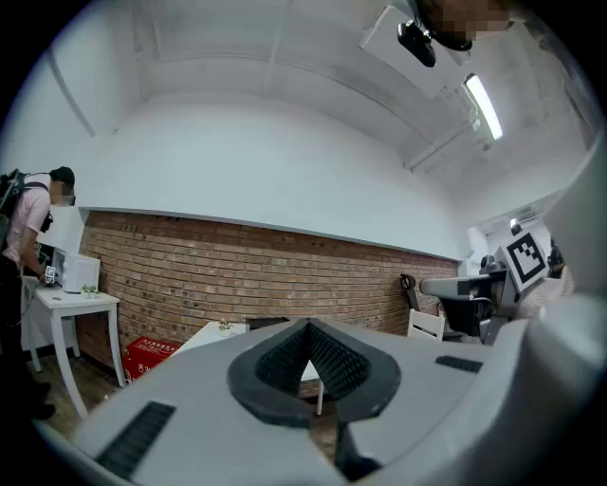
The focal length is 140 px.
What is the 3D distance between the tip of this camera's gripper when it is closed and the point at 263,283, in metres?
0.93

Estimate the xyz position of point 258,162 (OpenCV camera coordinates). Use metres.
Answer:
(-0.367, -0.645, 1.017)

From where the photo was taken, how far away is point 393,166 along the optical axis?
166.6 cm

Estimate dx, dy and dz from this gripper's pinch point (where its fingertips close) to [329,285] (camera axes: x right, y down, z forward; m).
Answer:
(0.191, 0.278, 1.001)

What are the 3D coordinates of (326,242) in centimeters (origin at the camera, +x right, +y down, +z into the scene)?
(18.6, -1.2, 119.6)

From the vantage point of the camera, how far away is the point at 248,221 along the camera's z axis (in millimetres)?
905

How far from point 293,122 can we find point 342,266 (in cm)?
155.5

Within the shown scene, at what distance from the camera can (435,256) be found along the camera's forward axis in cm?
161.0

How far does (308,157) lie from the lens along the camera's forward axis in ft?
3.89

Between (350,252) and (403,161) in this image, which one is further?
(403,161)

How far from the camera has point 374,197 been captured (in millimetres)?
1327

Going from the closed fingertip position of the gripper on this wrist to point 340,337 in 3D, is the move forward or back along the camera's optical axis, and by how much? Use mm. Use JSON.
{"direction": "back", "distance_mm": 35}

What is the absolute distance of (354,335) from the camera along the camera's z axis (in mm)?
76

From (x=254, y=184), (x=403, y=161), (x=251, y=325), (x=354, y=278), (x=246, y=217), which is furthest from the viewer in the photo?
(x=403, y=161)

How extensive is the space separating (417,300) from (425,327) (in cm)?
95.2

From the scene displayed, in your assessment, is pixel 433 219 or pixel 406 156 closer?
pixel 433 219

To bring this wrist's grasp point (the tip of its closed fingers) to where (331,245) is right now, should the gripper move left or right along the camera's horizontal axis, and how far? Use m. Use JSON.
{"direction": "right", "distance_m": 0.220}

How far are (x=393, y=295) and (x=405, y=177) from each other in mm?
1663

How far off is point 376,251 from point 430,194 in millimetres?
1796

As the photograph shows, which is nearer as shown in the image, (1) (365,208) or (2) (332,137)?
(1) (365,208)

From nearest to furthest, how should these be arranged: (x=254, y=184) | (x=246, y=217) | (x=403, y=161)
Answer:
(x=246, y=217), (x=254, y=184), (x=403, y=161)

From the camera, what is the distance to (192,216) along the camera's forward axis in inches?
31.92

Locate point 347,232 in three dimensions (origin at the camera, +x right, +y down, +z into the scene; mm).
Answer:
(344, -96, 1118)

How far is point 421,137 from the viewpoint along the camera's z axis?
1.57 metres

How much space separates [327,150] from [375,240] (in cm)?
100.5

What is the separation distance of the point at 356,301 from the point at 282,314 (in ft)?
2.09

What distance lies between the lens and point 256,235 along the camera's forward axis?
102.8 centimetres
